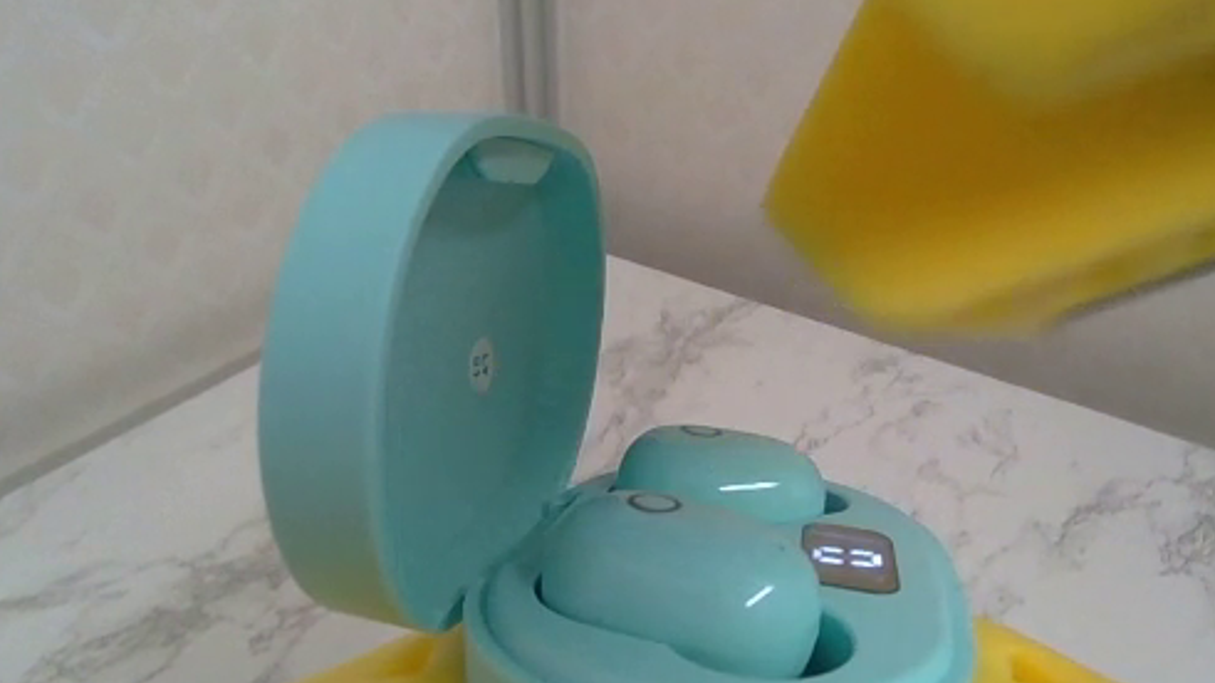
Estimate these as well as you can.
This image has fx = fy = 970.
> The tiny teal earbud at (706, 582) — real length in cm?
Roughly 2.1cm at its longest.
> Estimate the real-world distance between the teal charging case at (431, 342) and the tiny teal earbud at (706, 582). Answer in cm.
Roughly 3.4cm in a straight line.
